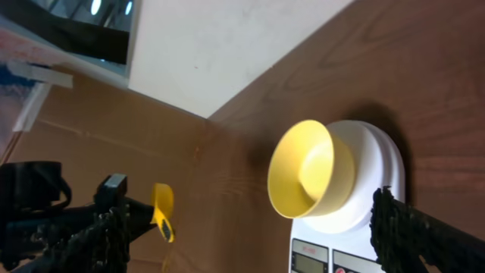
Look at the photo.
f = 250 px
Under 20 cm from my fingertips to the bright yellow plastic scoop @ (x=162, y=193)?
no
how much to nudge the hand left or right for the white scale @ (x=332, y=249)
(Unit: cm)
right by 10.7 cm
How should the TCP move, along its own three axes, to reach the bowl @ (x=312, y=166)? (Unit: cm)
right by 9.7 cm; down by 10.7 cm; forward by 21.6 cm
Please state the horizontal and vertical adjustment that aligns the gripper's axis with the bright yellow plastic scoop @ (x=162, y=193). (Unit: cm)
left by 12.5 cm; down by 17.7 cm
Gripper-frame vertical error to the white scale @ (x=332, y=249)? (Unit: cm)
down by 16.9 cm
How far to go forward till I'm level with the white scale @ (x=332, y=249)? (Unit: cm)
13.3 cm
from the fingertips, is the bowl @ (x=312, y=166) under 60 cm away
yes
